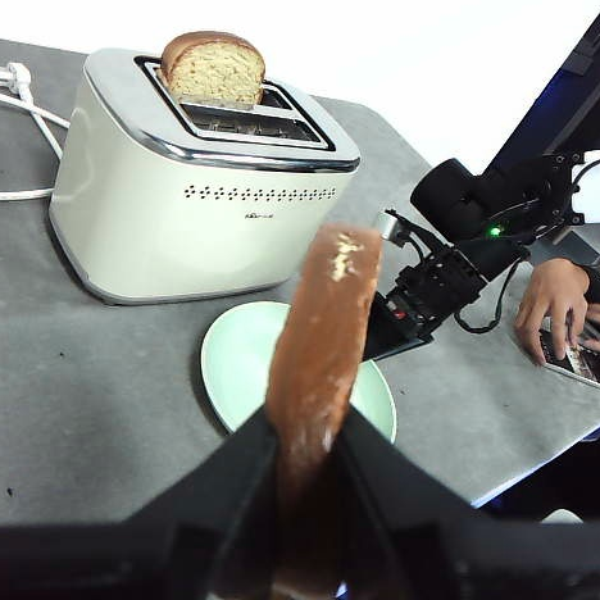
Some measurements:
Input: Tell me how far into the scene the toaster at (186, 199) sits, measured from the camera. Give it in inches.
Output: The toaster at (186, 199) sits about 17.8in away.
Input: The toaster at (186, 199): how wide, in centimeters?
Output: Looks like 24.3cm.
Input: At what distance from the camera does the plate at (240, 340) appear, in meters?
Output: 0.561m.
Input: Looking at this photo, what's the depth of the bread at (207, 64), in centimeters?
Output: The depth is 49.9cm.
